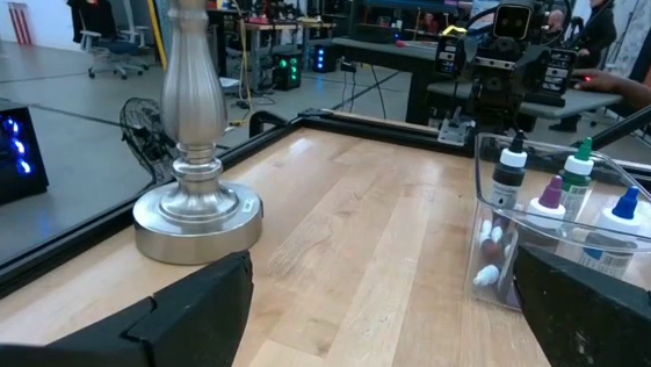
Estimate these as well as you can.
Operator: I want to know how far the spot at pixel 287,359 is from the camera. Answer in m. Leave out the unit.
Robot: 0.27
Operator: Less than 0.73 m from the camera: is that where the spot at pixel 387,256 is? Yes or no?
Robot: Yes
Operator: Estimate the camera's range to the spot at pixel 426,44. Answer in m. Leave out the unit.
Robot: 1.24
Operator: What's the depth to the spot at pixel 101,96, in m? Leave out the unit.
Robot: 3.96
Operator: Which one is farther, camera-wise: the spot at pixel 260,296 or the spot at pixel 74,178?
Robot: spot at pixel 74,178
